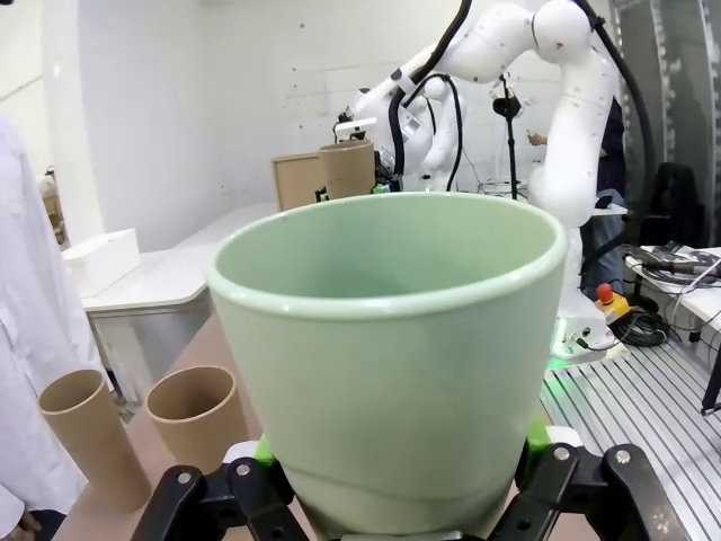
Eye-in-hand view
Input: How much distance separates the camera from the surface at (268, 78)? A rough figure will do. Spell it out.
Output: three hundred seven centimetres
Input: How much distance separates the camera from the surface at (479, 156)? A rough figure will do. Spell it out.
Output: two hundred eighty-four centimetres
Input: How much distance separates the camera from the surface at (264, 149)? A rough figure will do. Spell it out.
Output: three hundred twenty-six centimetres
